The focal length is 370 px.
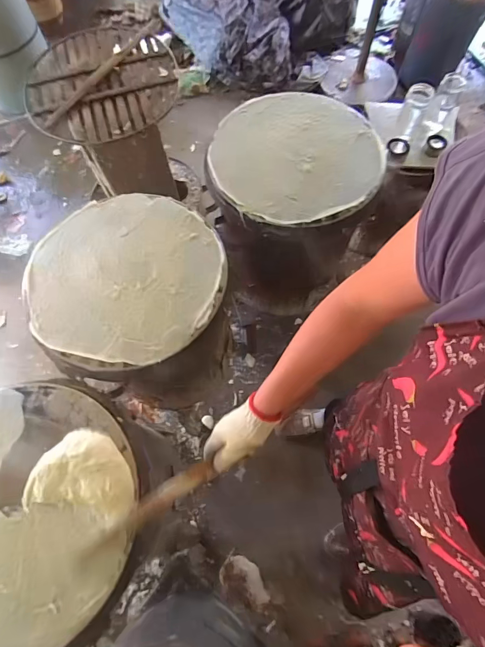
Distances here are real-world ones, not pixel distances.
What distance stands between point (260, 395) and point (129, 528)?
0.929 ft

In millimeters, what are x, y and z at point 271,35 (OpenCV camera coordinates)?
(164, -1617, 2083)

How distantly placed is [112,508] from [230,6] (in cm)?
270.0

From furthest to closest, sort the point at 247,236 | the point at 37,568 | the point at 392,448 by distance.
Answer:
1. the point at 247,236
2. the point at 37,568
3. the point at 392,448

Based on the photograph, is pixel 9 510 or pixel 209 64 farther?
pixel 209 64

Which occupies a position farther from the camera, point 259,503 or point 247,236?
point 259,503

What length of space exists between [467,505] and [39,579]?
0.57 meters

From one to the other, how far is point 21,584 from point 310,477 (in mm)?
977

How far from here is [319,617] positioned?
1.16 meters

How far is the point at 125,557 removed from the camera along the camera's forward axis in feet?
1.77

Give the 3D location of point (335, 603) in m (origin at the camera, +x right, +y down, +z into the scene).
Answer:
(0.296, 0.891, 1.180)

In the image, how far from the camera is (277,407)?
522mm

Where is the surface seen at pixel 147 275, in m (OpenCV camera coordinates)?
(-0.185, -0.094, 0.723)

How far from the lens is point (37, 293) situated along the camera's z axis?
716 mm

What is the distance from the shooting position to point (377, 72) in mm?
2198

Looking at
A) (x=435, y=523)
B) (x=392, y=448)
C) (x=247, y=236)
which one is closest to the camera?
(x=435, y=523)

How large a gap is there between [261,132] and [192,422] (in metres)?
0.90

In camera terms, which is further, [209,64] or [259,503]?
[209,64]

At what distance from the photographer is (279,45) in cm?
206.0

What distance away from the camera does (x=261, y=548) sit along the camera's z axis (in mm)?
1257

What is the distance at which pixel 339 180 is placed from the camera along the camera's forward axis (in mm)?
813

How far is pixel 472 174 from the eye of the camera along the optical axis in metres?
0.25

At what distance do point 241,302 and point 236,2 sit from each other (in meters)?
2.04
